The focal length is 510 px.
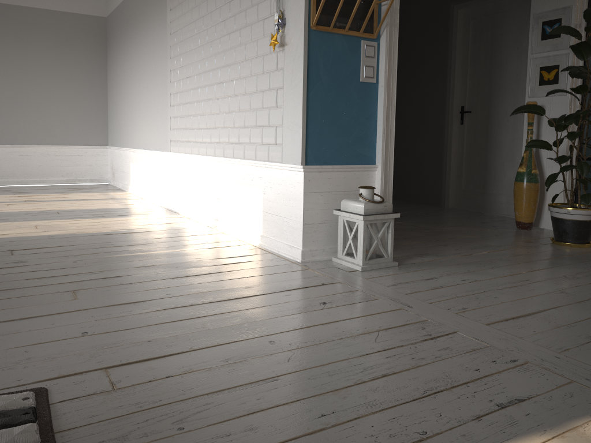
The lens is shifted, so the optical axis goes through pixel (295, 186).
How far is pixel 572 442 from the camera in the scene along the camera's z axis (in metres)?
1.29

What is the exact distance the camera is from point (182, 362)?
1.70 metres

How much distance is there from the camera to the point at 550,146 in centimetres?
384

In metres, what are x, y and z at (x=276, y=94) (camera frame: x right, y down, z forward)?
(-0.13, -0.60, 3.32)

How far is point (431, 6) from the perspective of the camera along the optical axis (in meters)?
6.01

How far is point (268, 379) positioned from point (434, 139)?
490 centimetres

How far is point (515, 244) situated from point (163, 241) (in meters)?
2.59

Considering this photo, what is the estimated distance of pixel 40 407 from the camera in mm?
1378

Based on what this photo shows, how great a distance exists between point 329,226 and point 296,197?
0.29 meters

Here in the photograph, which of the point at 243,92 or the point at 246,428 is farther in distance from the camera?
the point at 243,92

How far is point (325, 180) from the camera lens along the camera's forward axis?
125 inches

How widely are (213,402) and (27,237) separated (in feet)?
9.41

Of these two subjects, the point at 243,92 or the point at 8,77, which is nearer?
the point at 243,92

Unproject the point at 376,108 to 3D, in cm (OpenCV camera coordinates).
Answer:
(53, -51, 334)

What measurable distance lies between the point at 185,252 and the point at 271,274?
2.51 feet

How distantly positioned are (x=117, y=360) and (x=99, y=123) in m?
7.09

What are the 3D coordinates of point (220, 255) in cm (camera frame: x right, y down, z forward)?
(-48, 44, 328)

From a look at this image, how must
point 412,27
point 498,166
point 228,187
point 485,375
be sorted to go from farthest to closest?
point 412,27 → point 498,166 → point 228,187 → point 485,375

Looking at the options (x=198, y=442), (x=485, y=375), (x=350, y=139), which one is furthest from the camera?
(x=350, y=139)

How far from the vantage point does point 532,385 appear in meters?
1.59

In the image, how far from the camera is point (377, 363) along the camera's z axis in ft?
5.66

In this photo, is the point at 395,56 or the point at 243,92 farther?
the point at 243,92

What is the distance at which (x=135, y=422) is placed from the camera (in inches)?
52.7
